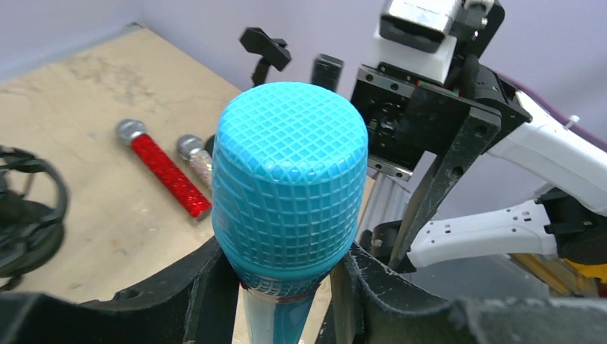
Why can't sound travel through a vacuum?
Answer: Sound needs a material such as air or water to carry its vibrations.
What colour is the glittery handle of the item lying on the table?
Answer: Red
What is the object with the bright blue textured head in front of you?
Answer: A toy microphone
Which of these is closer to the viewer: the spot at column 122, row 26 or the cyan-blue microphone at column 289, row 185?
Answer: cyan-blue microphone at column 289, row 185
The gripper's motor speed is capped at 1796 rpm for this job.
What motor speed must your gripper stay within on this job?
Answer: My gripper's motor must stay within 1796 rpm.
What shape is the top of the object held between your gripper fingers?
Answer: It is a rounded dome.
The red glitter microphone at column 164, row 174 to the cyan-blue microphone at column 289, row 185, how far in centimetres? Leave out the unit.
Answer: 54.2
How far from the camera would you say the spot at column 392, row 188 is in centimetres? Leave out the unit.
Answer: 82.9
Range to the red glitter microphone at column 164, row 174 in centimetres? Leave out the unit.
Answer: 55.5
